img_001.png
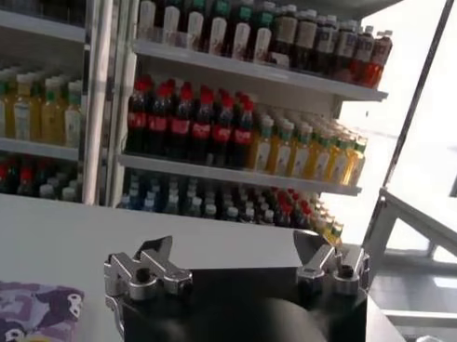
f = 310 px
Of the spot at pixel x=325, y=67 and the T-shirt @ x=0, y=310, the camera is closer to the T-shirt @ x=0, y=310.
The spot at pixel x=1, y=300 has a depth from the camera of 27.4cm.
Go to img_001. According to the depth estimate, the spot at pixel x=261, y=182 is 107.5cm from the camera.
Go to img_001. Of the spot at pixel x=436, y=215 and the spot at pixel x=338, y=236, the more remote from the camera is the spot at pixel x=338, y=236.
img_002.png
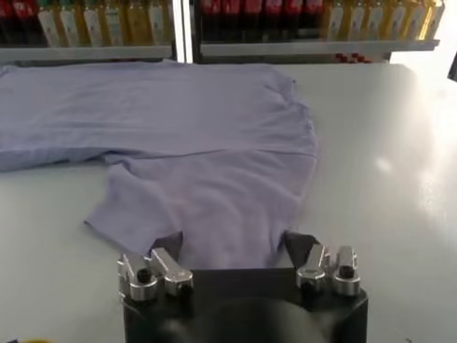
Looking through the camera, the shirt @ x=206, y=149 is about 33.1cm away.
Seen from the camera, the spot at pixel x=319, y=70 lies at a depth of 60.2cm.
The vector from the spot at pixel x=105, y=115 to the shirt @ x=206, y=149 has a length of 17.7cm.
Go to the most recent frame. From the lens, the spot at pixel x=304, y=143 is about 34.7cm away.
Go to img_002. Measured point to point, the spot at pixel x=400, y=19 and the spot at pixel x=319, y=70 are 73.9cm apart.
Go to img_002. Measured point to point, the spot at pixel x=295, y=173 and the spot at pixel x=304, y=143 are 6.4cm apart.
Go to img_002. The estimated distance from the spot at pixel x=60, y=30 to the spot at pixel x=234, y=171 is 107.0cm.
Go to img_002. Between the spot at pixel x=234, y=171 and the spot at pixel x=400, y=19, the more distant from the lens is the spot at pixel x=400, y=19.
